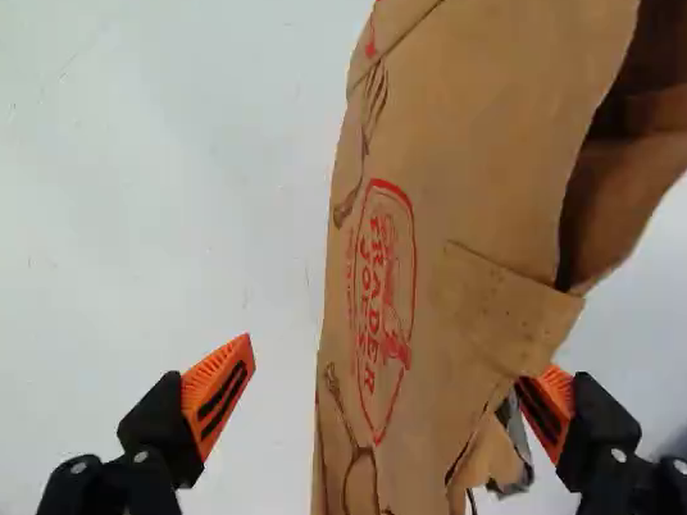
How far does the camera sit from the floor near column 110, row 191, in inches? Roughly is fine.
16 inches
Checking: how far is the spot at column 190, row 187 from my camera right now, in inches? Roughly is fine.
15 inches
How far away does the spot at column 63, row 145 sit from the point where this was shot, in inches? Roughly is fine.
16 inches
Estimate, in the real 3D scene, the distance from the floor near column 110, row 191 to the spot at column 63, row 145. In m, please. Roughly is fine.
0.08 metres
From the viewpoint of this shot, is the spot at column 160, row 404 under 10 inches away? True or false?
true
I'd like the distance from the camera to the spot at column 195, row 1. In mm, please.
337 millimetres
